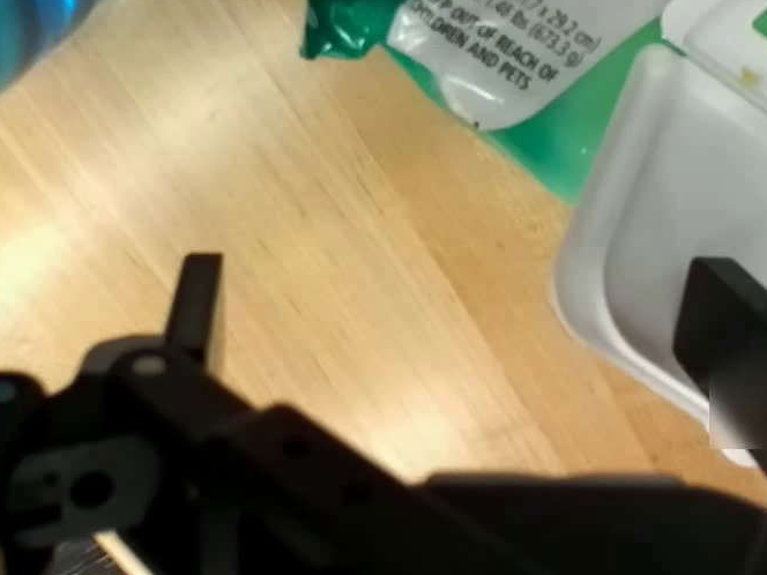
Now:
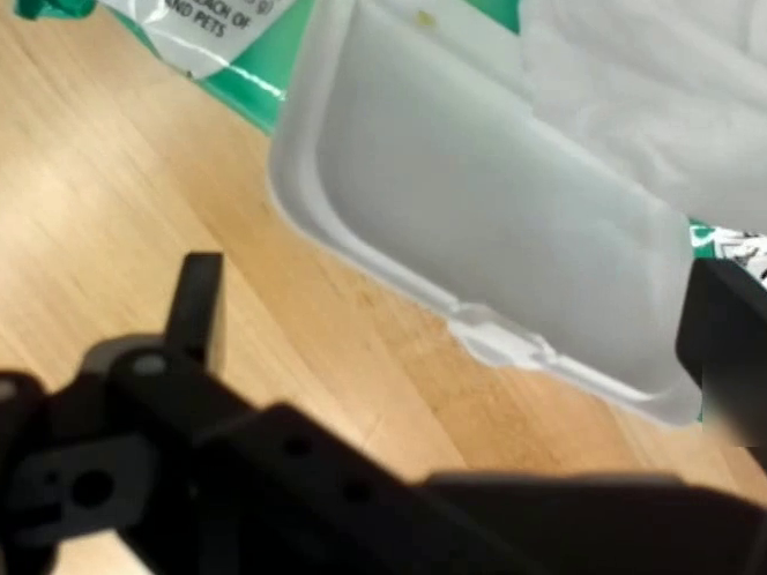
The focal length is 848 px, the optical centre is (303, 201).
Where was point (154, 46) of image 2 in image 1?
[440, 94]
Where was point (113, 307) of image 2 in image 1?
[328, 331]
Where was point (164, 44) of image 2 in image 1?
[457, 93]
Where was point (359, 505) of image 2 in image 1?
on the gripper
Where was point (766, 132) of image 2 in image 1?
out of view
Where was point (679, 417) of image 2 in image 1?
out of view
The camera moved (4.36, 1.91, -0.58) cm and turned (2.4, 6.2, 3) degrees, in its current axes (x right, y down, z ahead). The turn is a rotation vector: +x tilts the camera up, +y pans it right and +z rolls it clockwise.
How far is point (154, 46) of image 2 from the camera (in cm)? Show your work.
Same point in image 1: (440, 94)
Lens distortion: small
Without the rotation = (440, 94) rotated by (-2.4, -6.2, -3) degrees = (342, 126)
Shift in x = 342 − 154 = 188 px
Pixels from centre = 342 − 303 = 39 px
Depth = (focal length × move right − pixels from centre × move ahead) / shift = (848 × 4.36 − 39 × (-0.58)) / 188 = (3697.28 − (-22.62)) / 188 = 3719.9 / 188 = 19.8 cm
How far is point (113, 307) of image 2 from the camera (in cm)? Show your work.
Same point in image 1: (328, 331)
Lens distortion: small
Without the rotation = (328, 331) rotated by (-2.4, -6.2, -3) degrees = (244, 369)
Shift in x = 244 − 113 = 131 px
Pixels from centre = 244 − 303 = -59 px
Depth = (focal length × move right − pixels from centre × move ahead) / shift = (848 × 4.36 − (-59) × (-0.58)) / 131 = (3697.28 − 34.22) / 131 = 3663.06 / 131 = 28.0 cm
